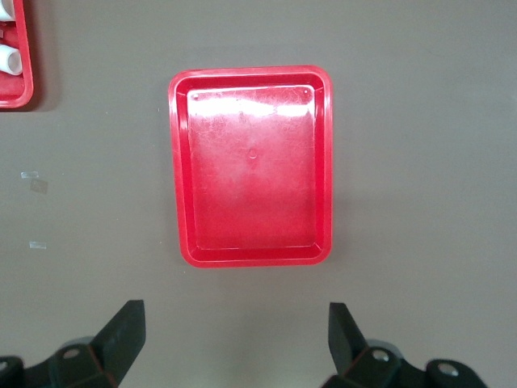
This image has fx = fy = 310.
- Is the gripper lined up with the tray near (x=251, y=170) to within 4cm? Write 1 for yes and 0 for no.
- 0
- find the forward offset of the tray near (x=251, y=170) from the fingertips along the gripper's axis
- approx. 0.395m
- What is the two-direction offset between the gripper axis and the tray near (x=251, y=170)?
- left 0.001m; up 0.058m
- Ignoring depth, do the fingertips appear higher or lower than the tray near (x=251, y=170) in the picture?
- lower
